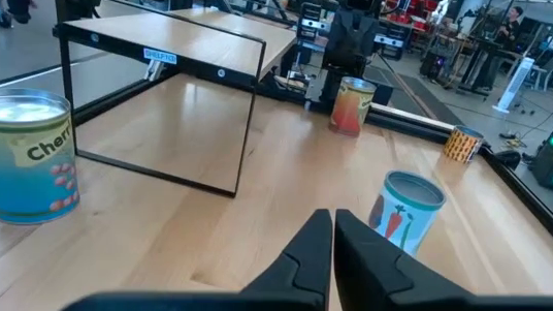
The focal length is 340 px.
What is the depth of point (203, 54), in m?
0.350
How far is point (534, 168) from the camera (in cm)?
336.7
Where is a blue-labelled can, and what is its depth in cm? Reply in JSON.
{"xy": [410, 201], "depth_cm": 32.7}
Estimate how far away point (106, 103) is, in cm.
51.7
